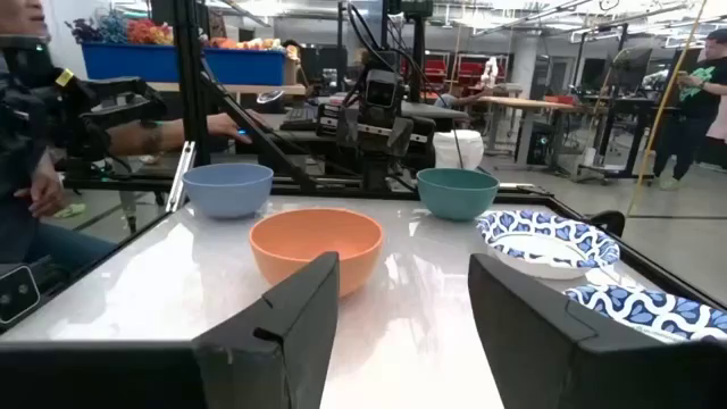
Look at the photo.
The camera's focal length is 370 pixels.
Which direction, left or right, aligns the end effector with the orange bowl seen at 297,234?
left
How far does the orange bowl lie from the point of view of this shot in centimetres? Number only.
51.4
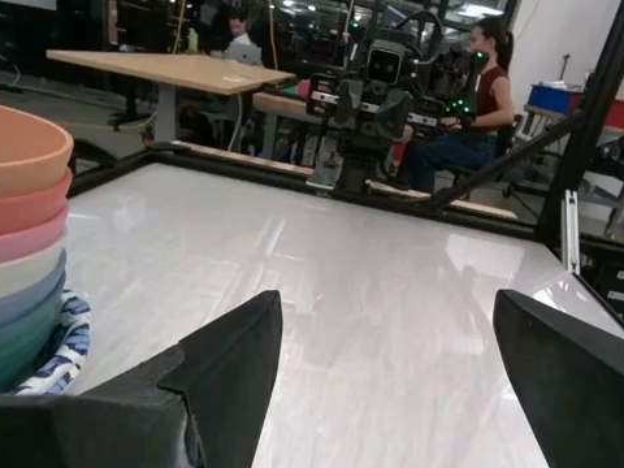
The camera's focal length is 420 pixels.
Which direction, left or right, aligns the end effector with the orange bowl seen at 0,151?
left
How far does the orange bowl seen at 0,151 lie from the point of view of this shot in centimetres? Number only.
26.1
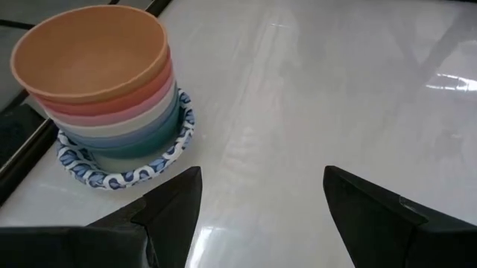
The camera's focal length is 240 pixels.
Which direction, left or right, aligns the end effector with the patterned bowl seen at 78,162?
left
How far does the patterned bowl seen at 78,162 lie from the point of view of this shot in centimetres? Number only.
32.4
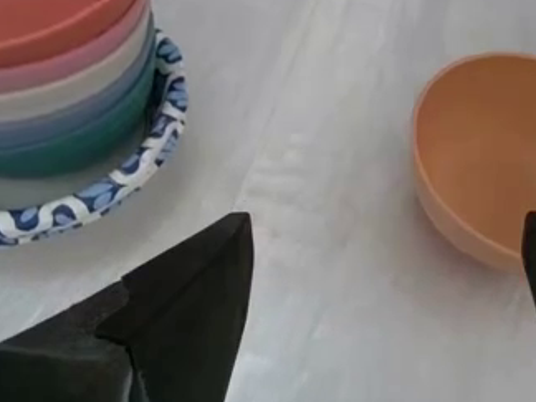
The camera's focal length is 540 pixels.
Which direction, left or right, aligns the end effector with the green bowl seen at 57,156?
left
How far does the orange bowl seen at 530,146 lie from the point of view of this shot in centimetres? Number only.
39.5
